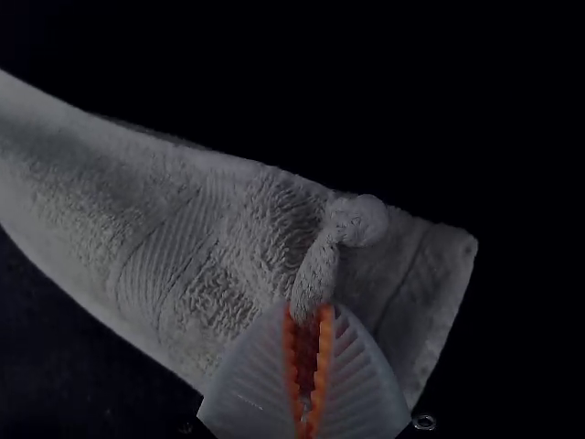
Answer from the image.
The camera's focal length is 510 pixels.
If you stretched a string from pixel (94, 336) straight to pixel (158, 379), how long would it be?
roughly 2.2 in
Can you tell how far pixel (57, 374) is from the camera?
I'd say 10.9 in.
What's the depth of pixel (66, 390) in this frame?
Looks like 10.7 in.
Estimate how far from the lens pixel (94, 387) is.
Its depth is about 10.2 in.
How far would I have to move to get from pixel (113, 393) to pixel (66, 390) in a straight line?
approx 1.9 in
